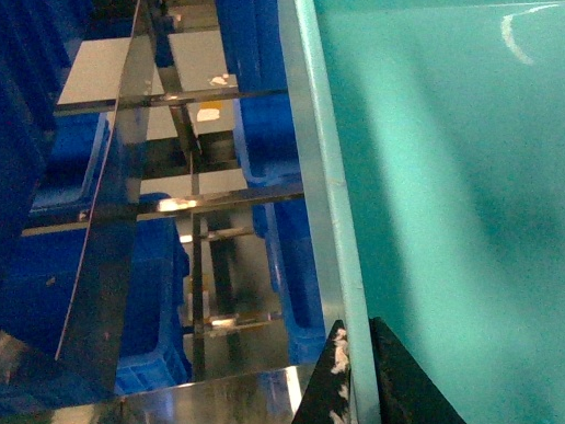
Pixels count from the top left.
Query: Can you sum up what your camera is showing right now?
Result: My dark gripper is at the rim of a large, smooth teal object, with blue plastic containers and a shiny metal frame off to the left.
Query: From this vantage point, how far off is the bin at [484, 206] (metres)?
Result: about 0.19 m
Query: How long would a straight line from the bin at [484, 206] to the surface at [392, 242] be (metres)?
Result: about 0.05 m
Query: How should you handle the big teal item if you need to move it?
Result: Grip the rim firmly and move slowly.
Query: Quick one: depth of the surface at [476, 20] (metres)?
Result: about 0.22 m
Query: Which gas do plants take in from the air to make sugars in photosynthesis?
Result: Carbon dioxide
